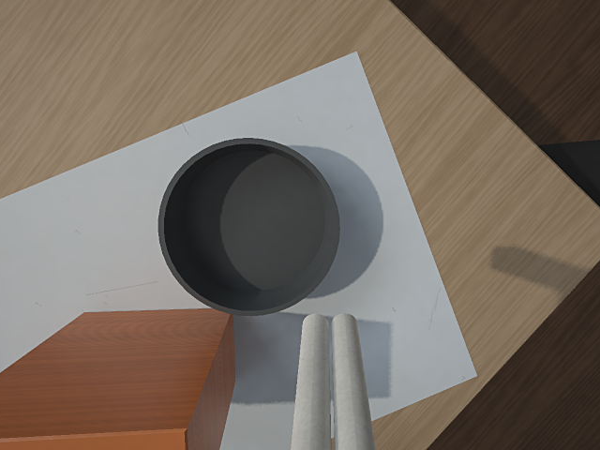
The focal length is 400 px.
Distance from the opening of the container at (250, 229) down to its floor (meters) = 0.029
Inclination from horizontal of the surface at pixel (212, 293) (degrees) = 88
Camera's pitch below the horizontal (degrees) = 82
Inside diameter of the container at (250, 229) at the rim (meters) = 0.088
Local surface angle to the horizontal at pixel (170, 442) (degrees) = 0
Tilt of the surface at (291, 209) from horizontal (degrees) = 0
